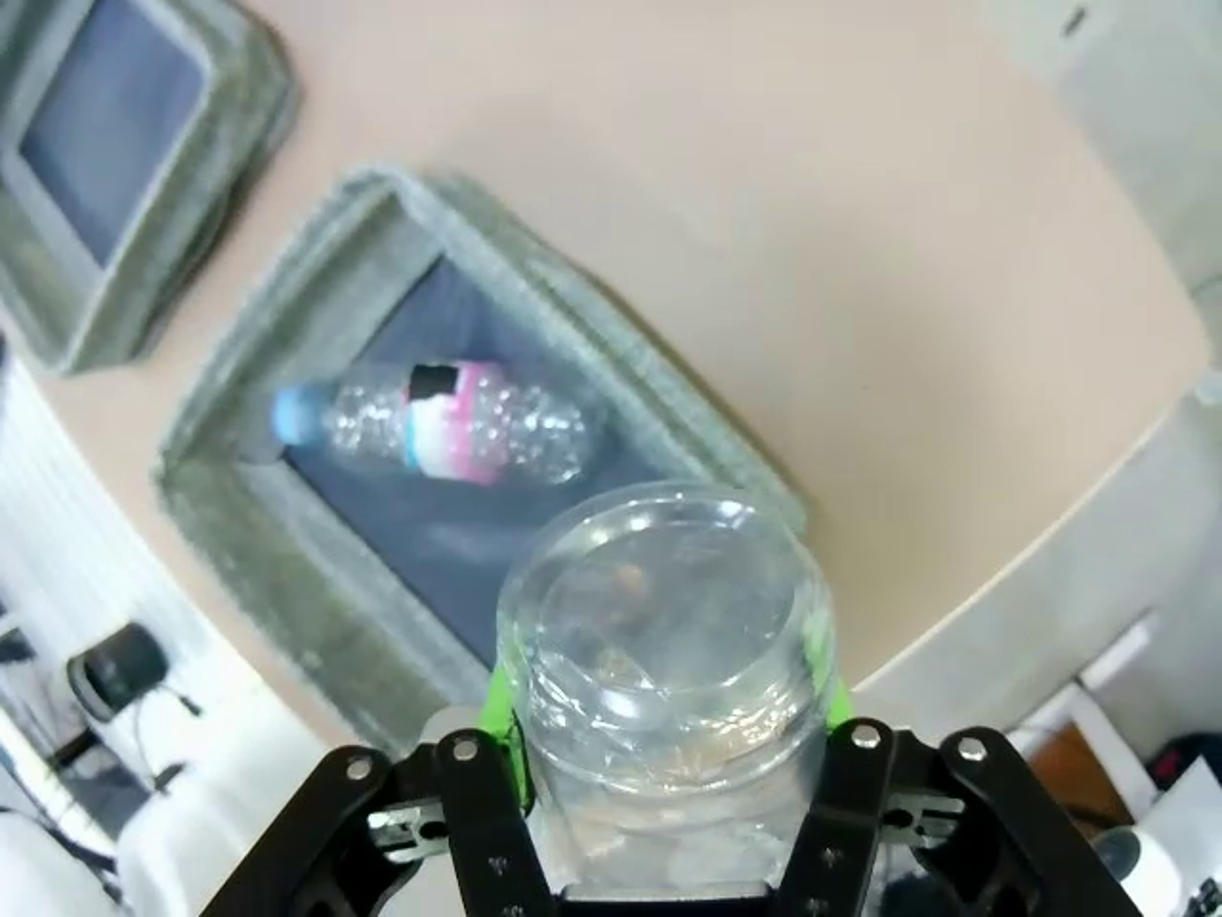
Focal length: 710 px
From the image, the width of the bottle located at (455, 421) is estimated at 51 mm.
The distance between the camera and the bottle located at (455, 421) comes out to 307 mm.
